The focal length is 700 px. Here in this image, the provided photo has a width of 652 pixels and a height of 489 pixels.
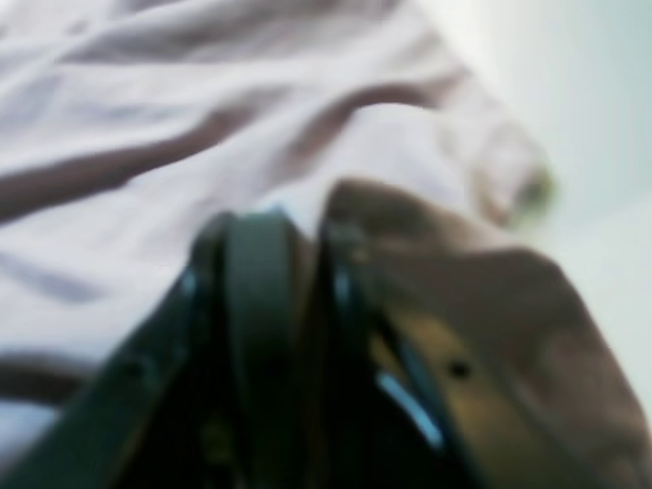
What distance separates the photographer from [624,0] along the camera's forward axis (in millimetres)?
376

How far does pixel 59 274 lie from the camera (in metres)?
0.237

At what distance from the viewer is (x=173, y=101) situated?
29.1 centimetres

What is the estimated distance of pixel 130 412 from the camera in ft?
0.243

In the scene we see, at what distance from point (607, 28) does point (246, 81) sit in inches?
7.40

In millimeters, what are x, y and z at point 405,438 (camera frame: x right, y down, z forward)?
(9, 23, 81)

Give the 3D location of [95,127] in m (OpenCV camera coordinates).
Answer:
(-0.097, -0.048, 0.298)

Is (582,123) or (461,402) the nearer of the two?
(461,402)

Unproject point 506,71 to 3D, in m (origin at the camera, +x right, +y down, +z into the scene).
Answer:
(0.084, -0.080, 0.344)

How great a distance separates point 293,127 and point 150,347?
7.56 inches

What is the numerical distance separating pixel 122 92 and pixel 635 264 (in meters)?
0.216

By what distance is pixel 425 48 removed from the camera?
315mm

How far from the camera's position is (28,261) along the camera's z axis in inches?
9.79

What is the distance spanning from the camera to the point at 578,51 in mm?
352

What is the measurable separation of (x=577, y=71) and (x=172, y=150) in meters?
0.195

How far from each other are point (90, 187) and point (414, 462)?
0.228 m

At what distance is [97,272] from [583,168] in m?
0.201

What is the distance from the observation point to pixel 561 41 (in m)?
0.357

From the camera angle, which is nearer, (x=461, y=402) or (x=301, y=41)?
(x=461, y=402)

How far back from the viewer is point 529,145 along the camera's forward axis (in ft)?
0.982
